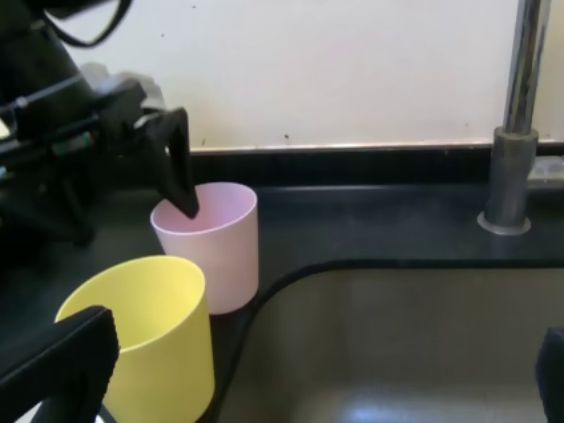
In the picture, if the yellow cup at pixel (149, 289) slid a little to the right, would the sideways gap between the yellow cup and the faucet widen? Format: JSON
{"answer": "no"}
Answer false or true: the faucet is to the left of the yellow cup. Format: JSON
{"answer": "false"}
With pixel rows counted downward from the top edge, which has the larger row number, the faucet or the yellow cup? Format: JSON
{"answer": "the yellow cup"}
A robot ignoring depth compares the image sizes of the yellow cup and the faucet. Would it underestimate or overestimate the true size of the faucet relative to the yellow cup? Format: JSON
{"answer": "underestimate"}
